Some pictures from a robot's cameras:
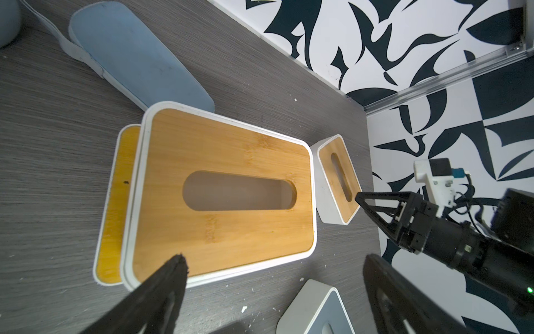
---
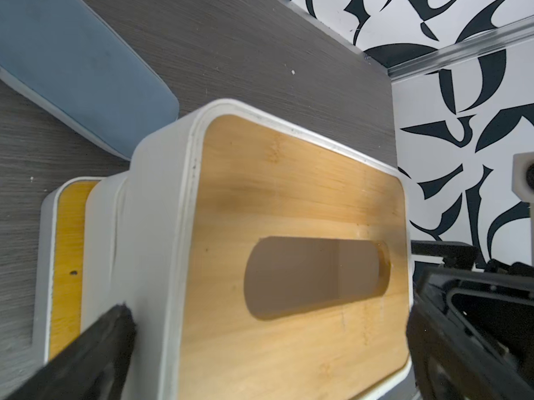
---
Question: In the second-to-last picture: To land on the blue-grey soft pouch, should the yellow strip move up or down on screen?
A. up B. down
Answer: A.

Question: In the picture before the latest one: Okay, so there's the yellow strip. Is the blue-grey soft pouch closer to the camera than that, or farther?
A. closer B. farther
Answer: B.

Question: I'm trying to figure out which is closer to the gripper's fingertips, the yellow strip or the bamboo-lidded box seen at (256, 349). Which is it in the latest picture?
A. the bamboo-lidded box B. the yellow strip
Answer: A.

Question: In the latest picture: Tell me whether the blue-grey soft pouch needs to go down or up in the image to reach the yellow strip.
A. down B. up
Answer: A.

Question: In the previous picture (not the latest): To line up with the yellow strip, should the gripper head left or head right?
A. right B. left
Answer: B.

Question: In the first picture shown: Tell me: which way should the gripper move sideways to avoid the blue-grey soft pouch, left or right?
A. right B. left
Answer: A.

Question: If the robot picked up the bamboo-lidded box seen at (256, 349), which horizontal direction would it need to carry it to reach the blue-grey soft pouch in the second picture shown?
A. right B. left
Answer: B.

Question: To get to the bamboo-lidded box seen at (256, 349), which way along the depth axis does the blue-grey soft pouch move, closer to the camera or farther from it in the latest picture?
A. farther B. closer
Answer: B.

